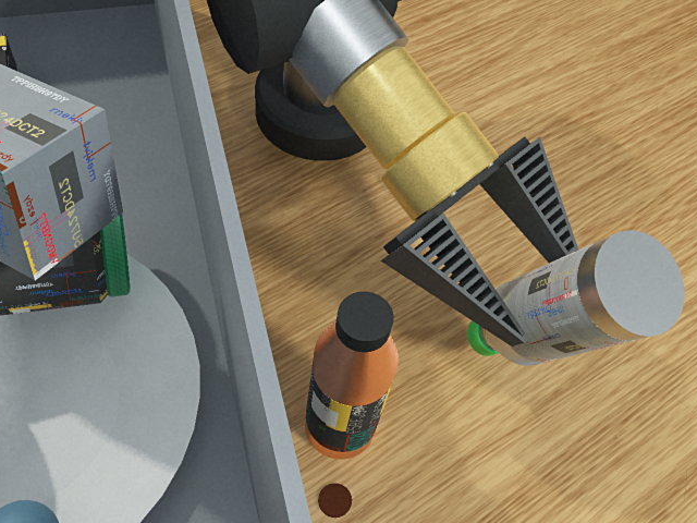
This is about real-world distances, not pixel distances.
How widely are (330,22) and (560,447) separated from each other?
0.328 metres

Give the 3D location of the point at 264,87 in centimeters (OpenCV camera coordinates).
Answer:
(-7.2, -14.8, 66.0)

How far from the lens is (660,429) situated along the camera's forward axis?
1.839 ft

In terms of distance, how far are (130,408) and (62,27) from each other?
0.392 metres

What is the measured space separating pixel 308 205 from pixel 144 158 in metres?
0.143

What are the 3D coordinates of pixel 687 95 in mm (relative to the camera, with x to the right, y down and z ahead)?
(333, -163, 758)

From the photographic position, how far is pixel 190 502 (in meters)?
0.498

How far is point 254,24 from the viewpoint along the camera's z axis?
0.439 m

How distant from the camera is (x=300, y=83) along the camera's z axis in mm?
628

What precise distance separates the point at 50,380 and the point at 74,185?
0.167m

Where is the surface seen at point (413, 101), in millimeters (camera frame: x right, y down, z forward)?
(38, -94, 454)

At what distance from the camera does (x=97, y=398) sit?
20.71 inches

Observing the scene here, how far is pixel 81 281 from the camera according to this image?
49.4cm

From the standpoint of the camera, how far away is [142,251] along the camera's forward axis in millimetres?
597

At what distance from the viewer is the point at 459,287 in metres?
0.449

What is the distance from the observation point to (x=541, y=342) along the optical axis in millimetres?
455
